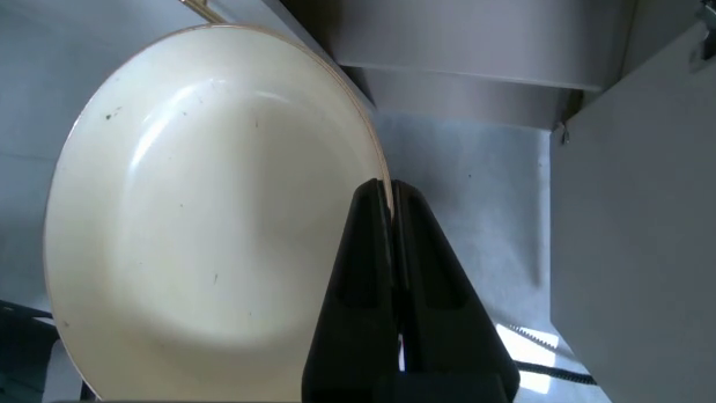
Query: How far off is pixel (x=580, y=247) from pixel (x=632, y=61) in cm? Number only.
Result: 25.1
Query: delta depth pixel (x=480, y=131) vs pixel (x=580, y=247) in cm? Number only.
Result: 34.3
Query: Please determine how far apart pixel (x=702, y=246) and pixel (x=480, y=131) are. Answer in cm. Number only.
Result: 65.7
